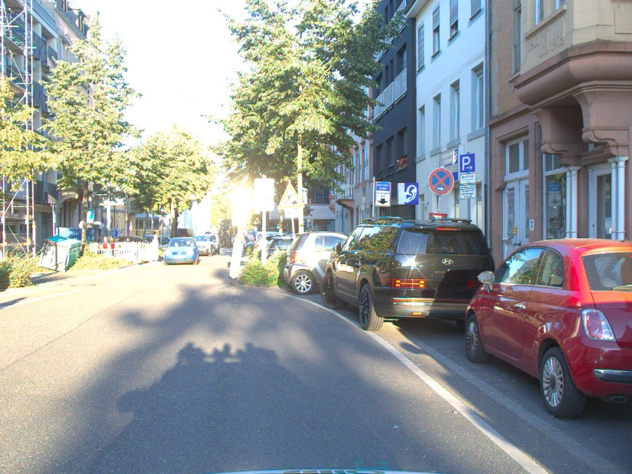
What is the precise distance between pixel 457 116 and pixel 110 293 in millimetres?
13038

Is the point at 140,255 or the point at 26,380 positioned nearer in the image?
the point at 26,380

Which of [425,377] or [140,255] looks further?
[140,255]

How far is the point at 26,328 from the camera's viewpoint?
33.5ft

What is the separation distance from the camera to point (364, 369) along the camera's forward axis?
23.8 feet

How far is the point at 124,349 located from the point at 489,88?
13.6 metres

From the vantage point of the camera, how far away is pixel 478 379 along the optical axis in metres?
6.90

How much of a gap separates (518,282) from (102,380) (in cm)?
450

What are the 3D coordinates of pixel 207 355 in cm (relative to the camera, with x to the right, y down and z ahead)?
(-137, 142, 797)

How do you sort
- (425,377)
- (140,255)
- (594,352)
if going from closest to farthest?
(594,352) < (425,377) < (140,255)

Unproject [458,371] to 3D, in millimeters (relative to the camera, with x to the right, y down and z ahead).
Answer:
(1618, 1459, 7296)

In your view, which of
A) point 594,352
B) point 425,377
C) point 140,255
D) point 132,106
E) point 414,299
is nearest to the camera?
point 594,352

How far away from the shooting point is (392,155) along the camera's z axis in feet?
104

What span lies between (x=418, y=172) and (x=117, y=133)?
13837 mm

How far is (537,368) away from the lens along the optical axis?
620 centimetres

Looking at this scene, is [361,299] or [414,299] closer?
[414,299]

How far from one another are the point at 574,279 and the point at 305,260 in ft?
35.6

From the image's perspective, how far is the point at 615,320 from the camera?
208 inches

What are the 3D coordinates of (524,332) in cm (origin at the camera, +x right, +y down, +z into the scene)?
(207, 90, 640)

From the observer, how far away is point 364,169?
3989cm

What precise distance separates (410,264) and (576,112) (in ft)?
19.7

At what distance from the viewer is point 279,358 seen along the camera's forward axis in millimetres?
7788

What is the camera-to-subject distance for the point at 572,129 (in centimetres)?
1306
